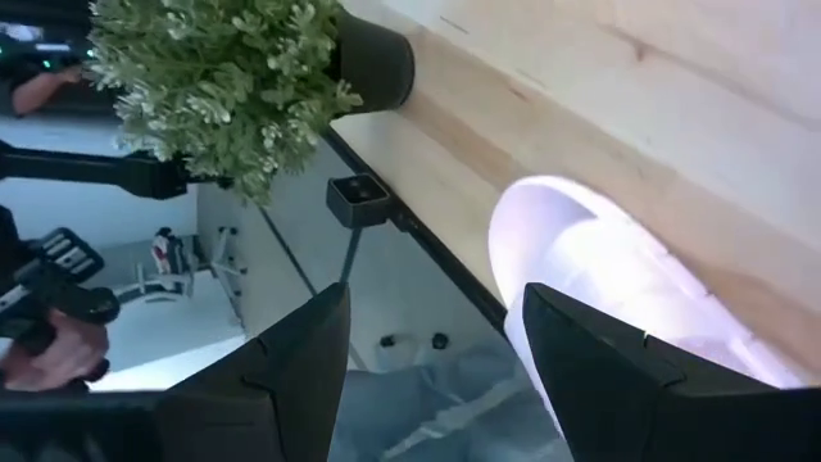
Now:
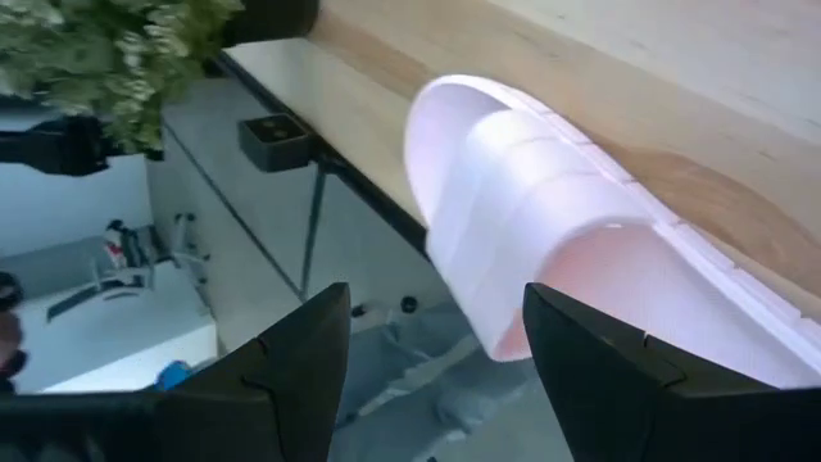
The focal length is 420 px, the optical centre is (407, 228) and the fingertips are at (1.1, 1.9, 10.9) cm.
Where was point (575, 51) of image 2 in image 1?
[660, 172]
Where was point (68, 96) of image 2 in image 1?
[205, 165]
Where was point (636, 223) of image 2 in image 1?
[714, 342]
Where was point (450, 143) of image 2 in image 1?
[536, 236]
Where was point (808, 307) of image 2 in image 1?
out of view
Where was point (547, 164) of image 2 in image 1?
[632, 279]
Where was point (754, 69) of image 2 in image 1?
out of view
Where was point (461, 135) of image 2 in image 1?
[547, 234]
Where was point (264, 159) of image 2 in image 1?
[349, 218]
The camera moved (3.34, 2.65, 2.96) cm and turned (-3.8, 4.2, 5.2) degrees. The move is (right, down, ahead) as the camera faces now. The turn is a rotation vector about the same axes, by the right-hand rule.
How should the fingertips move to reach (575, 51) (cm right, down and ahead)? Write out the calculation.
In image 1: (660, 172)
Lens distortion: small
Corrected for the turn = (660, 172) rotated by (3.8, -4.2, -5.2) degrees = (616, 125)
Shift in y = 125 - 51 = 74 px
Pixels from centre = 125 - 228 = -103 px
Depth = (focal length * move down - pixels from centre * move ahead) / shift = (420 * 2.65 - (-103) * 2.96) / 74 = (1113 - (-304.88)) / 74 = 1417.88 / 74 = 19.2 cm
Right of the camera: about 7.8 cm
Down from the camera: about -8.2 cm
Offset = (right, down, depth) - fingertips = (7.8, -8.2, 19.2) - (1.1, 1.9, 10.9) = (6.7, -10.1, 8.3) cm
Between the fingers? no
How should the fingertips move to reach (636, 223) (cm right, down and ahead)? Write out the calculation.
In image 1: (714, 342)
Lens distortion: small
Corrected for the turn = (714, 342) rotated by (3.8, -4.2, -5.2) degrees = (673, 283)
Shift in y = 283 - 223 = 60 px
Pixels from centre = 283 - 228 = 55 px
Depth = (focal length * move down - pixels from centre * move ahead) / shift = (420 * 2.65 - 55 * 2.96) / 60 = (1113 - 162.8) / 60 = 950.2 / 60 = 15.8 cm
Right of the camera = (x - centre x) * depth / focal length = (636 - 407) * 15.8 / 420 = 8.6 cm
Down from the camera = (y - centre y) * depth / focal length = (223 - 228) * 15.8 / 420 = -0.2 cm
Offset = (right, down, depth) - fingertips = (8.6, -0.2, 15.8) - (1.1, 1.9, 10.9) = (7.5, -2.1, 4.9) cm
Between the fingers? no
